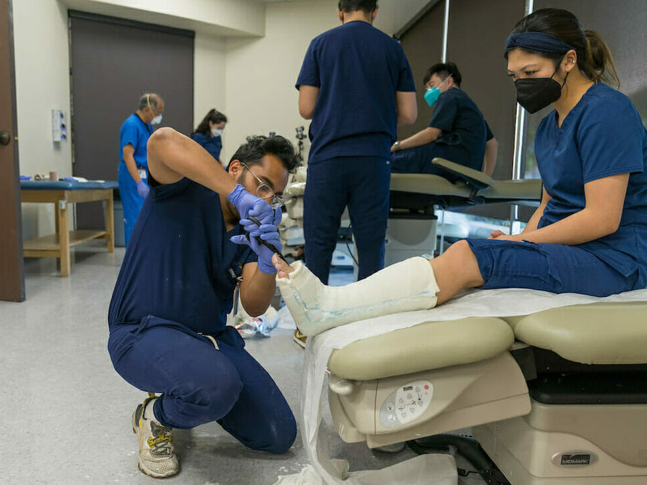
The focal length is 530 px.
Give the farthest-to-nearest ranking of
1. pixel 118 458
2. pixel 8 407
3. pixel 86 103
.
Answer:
pixel 86 103, pixel 8 407, pixel 118 458

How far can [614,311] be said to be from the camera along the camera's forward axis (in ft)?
3.41

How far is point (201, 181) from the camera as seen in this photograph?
121 cm

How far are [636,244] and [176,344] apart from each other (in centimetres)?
111

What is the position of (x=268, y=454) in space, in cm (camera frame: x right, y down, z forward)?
(-14, 56, 142)

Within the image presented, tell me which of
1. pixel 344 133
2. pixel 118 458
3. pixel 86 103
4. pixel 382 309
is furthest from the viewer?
pixel 86 103

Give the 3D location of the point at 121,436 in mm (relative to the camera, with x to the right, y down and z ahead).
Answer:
(-560, 538, 1480)

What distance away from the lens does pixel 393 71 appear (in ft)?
6.87

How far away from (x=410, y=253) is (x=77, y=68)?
450 cm

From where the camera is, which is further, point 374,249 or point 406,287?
point 374,249

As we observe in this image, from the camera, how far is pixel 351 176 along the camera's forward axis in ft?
6.68

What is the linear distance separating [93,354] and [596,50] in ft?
6.59

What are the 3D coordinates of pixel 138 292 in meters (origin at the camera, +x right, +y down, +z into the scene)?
(-0.47, 0.13, 1.35)

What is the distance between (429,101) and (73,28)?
423 centimetres

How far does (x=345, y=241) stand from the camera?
3404 millimetres

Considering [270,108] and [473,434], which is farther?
[270,108]

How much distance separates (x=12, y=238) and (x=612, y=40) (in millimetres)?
3724

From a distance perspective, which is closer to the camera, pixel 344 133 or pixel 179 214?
pixel 179 214

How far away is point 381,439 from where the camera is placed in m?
1.01

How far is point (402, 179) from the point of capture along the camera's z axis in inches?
99.9

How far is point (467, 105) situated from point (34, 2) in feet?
13.1

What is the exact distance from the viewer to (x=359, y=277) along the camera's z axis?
2.26 meters

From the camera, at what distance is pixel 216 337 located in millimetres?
1517
